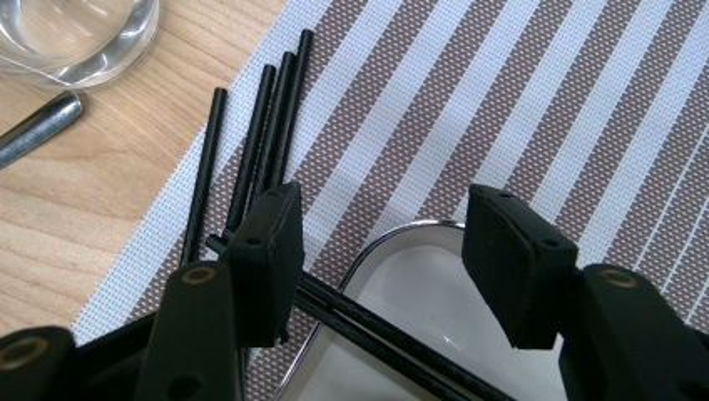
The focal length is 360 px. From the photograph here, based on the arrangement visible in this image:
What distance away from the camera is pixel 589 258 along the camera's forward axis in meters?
0.134

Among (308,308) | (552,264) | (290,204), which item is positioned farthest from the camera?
(308,308)

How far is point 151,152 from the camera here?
13.1 cm

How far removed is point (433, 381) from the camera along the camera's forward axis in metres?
0.106

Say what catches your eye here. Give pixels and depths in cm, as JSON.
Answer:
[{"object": "small dish", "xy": [418, 293], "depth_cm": 12.8}]

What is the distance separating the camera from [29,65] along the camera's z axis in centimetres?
12.9

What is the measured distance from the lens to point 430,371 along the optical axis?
110 mm

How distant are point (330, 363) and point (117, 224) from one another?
0.294 ft

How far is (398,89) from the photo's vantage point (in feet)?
0.445

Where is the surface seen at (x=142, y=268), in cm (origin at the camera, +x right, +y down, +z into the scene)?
(-7.4, 2.4, 12.7)

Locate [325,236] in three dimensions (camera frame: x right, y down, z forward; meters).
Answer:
(-0.010, 0.013, 0.130)

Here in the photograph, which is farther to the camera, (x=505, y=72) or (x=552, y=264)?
(x=505, y=72)

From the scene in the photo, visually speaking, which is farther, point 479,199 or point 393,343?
point 393,343

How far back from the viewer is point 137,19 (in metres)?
0.130

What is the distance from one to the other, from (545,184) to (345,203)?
0.075m

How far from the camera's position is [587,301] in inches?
2.53

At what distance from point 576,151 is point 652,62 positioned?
0.158 feet

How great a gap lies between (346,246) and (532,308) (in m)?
0.070
